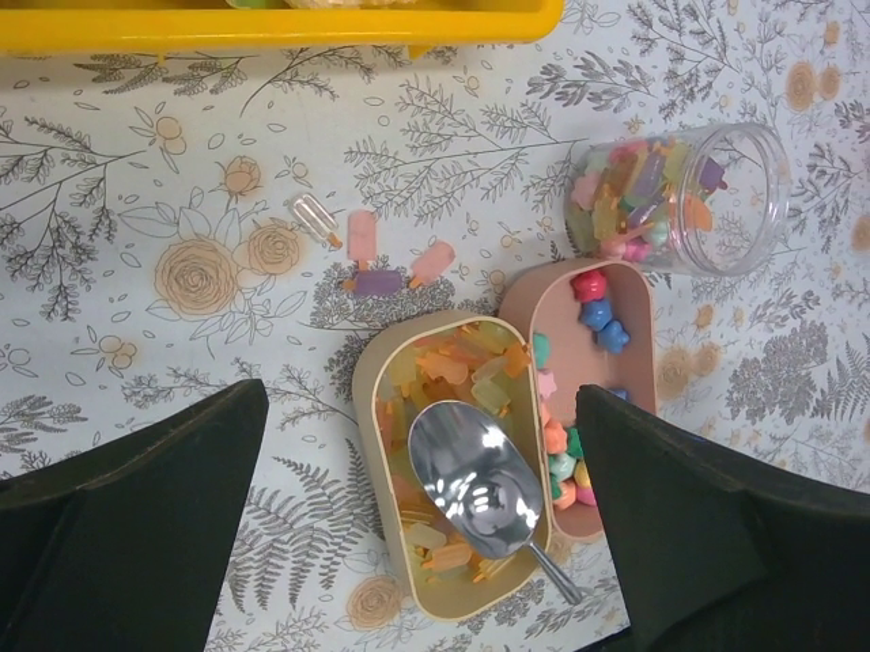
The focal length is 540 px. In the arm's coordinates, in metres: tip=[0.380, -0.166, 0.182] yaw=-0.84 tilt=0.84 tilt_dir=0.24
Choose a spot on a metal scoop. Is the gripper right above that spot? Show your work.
Metal scoop: at (466, 462)
Spot straight below the gripper: (284, 322)
Gap right in the picture ≈ 0.086 m
Gap up in the picture ≈ -0.077 m
Picture right, in the arm's axes = (cos(yaw), sin(yaw)) = (cos(-0.84), sin(-0.84)) = (0.667, -0.745)
Picture up, in the arm's axes = (-sin(yaw), cos(yaw)) = (0.745, 0.667)
Move = gap right × picture right + gap up × picture up = 0.086 × (0.667, -0.745) + (-0.077) × (0.745, 0.667) = (0.000, -0.115) m
Target = tip + move = (0.380, -0.166) + (0.000, -0.115) = (0.380, -0.281) m
Distance to move = √(0.000² + (-0.115)²) = 0.115 m
Lined up (within 0.02 m)? 0.115 ≥ 0.02, so no
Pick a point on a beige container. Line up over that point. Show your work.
Beige container: at (445, 601)
Spot straight below the gripper: (284, 322)
Gap right in the picture ≈ 0.087 m
Gap up in the picture ≈ -0.179 m
Picture right, in the arm's axes = (cos(yaw), sin(yaw)) = (cos(-0.84), sin(-0.84)) = (0.667, -0.745)
Picture up, in the arm's axes = (-sin(yaw), cos(yaw)) = (0.745, 0.667)
Move = gap right × picture right + gap up × picture up = 0.087 × (0.667, -0.745) + (-0.179) × (0.745, 0.667) = (-0.075, -0.184) m
Target = tip + move = (0.380, -0.166) + (-0.075, -0.184) = (0.305, -0.350) m
Distance to move = √((-0.075)² + (-0.184)²) = 0.199 m
Lined up already (within 0.02 m)? 0.199 ≥ 0.02, so no
